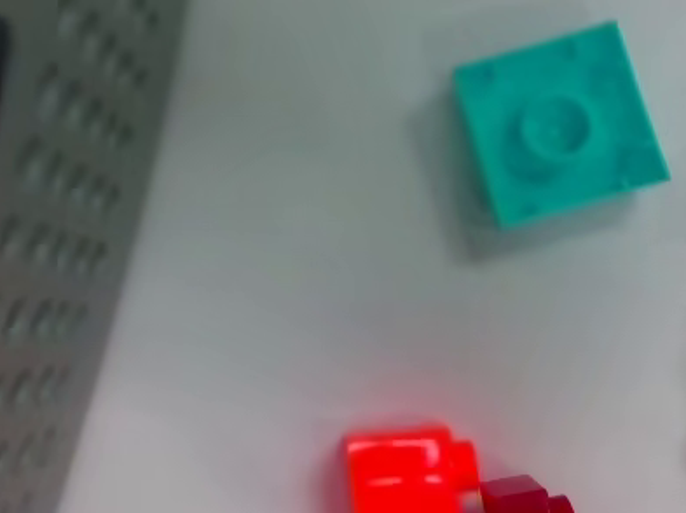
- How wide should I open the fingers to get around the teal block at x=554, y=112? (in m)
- 0.032 meters
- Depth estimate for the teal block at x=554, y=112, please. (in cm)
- 20.1 centimeters
